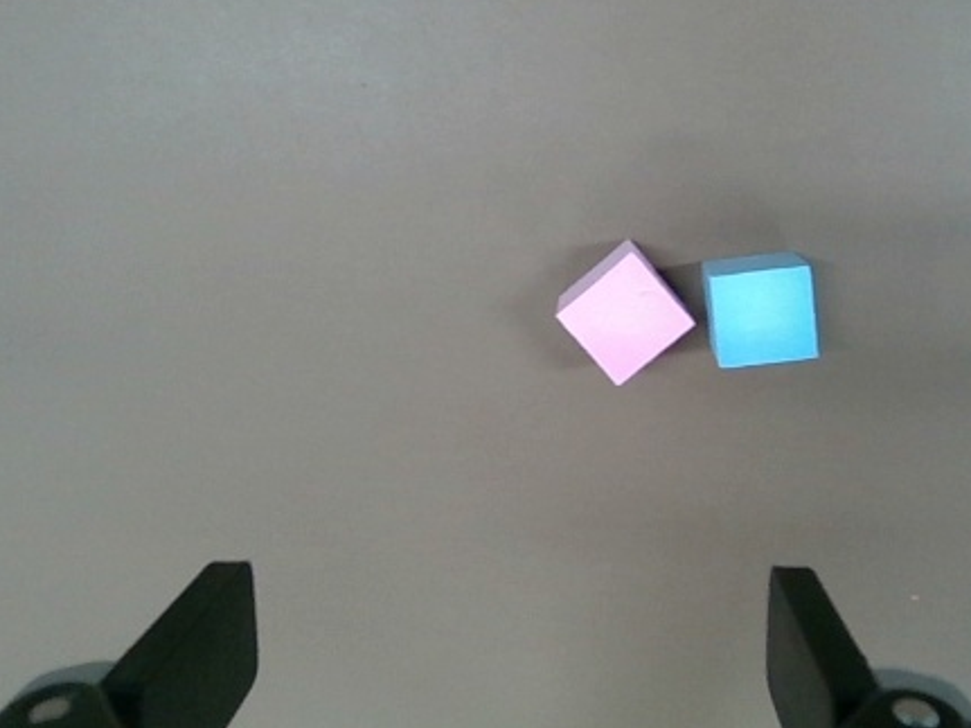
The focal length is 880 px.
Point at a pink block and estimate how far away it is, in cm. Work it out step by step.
Pixel: (620, 312)
Endpoints: (589, 273), (657, 354)
Span in the image = √((657 − 589)² + (354 − 273)²) = 106 px
True span ≈ 6.6 cm
Depth = focal length × true span ÷ span in the image = 880 × 6.6 ÷ 106 = 54.8 cm
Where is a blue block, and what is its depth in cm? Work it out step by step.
Pixel: (755, 294)
Endpoints: (707, 316), (814, 303)
Span in the image = √((814 − 707)² + (316 − 303)²) = 108 px
True span ≈ 6.6 cm
Depth = focal length × true span ÷ span in the image = 880 × 6.6 ÷ 108 = 53.8 cm
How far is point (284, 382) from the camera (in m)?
0.62
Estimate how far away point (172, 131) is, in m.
0.59
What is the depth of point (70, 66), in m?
0.58
